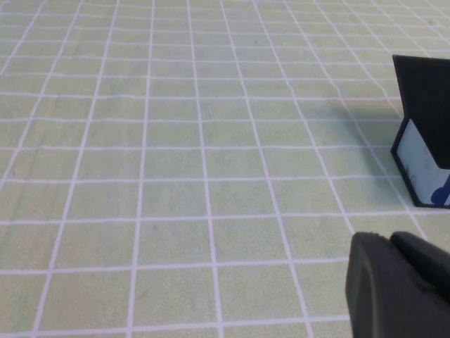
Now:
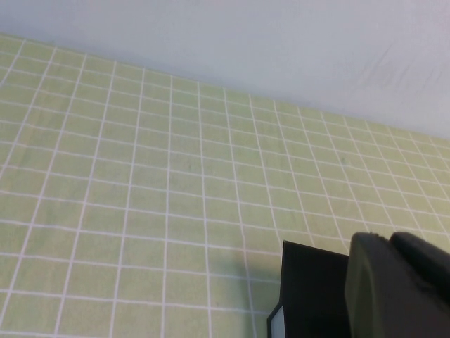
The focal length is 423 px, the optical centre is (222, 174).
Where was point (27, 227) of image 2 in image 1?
[90, 99]
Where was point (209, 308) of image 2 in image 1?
[316, 147]
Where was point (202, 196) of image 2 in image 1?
[276, 62]
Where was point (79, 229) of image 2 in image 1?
[148, 97]
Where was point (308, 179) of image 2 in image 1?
[396, 39]
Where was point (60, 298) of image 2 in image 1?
[140, 150]
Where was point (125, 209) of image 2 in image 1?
[194, 79]
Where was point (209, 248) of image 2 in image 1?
[298, 100]
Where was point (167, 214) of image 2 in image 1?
[242, 78]
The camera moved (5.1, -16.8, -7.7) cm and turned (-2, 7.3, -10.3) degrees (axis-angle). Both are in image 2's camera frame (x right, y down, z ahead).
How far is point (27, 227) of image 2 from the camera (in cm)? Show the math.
Match in image 1: (90, 99)
Lens distortion: small
Corrected for the turn = (90, 99) rotated by (2, -7.3, 10.3) degrees = (45, 51)
Parallax in y = 51 - 227 = -176 px
Pixels from centre = 51 - 174 = -123 px
Depth = (focal length * move down - pixels from centre * move ahead) / parallax = (423 * (-16.8) - (-123) * (-7.7)) / (-176) = (-7106.4 - 947.1) / (-176) = -8053.5 / (-176) = 45.8 cm
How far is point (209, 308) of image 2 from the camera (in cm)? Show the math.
Match in image 1: (316, 147)
Lens distortion: small
Corrected for the turn = (316, 147) rotated by (2, -7.3, 10.3) degrees = (266, 145)
Parallax in y = 145 - 308 = -163 px
Pixels from centre = 145 - 174 = -29 px
Depth = (focal length * move down - pixels from centre * move ahead) / parallax = (423 * (-16.8) - (-29) * (-7.7)) / (-163) = (-7106.4 - 223.3) / (-163) = -7329.7 / (-163) = 45.0 cm
